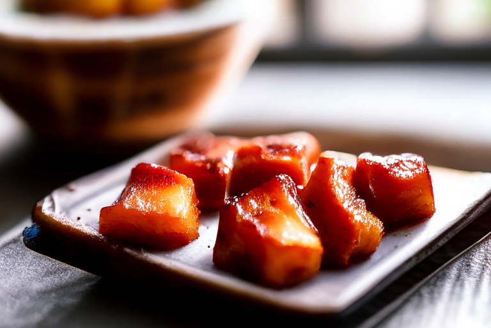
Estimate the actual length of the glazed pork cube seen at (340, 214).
~4 cm

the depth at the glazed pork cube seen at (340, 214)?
~29 cm

